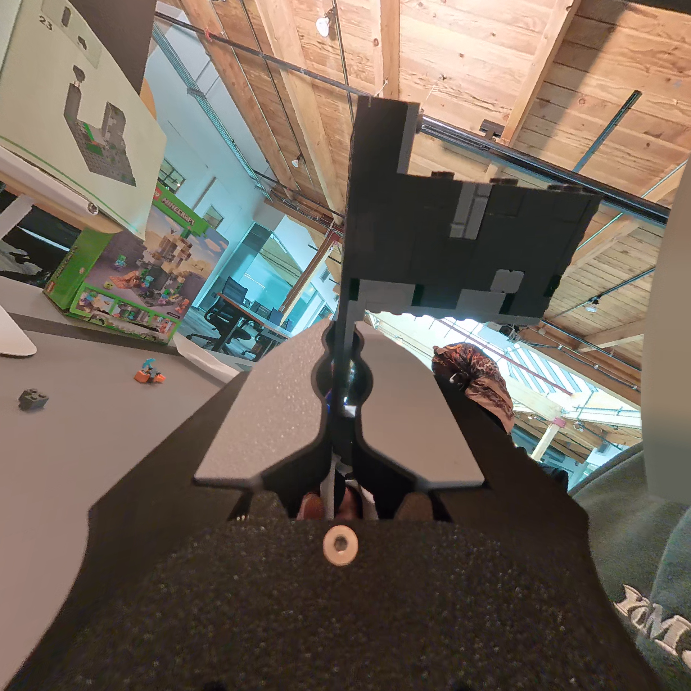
The estimated depth of the dark grey lego build @ (448, 247) from the camera is 0.100m.
Given point (623, 193) and the instruction booklet @ (75, 112), the farther one from the lens is point (623, 193).
Out of point (335, 72) and point (483, 125), closest to the camera is point (483, 125).
Between the green set box @ (142, 276) and the dark grey brick @ (32, 398), the one lying at greater depth is the green set box.
Point (245, 111) sits 4.452m from the camera.
Out of point (393, 4) and point (419, 482), closest to the camera is point (419, 482).
